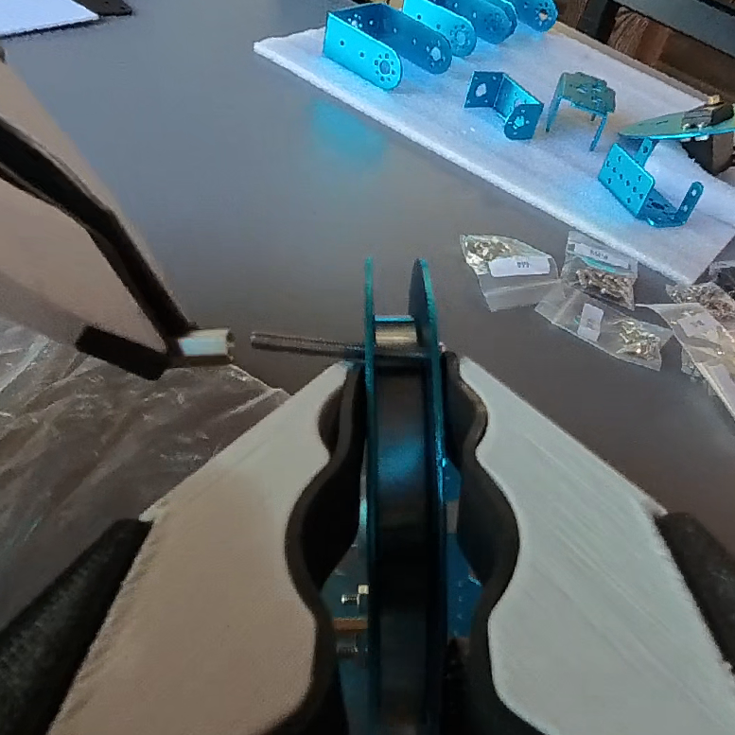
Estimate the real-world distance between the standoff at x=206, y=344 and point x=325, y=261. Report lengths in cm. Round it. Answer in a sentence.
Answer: Going straight from the standoff at x=206, y=344 to point x=325, y=261 covers 22cm.
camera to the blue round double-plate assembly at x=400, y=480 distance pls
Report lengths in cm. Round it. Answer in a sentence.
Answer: The blue round double-plate assembly at x=400, y=480 lies at roughly 12cm from the camera.
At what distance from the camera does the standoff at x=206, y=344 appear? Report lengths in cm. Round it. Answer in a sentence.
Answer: The estimated depth of the standoff at x=206, y=344 from the camera is 14cm.
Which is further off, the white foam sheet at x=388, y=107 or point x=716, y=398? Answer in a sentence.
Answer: Checking the white foam sheet at x=388, y=107 against point x=716, y=398, the farther from the camera turns out to be the white foam sheet at x=388, y=107.
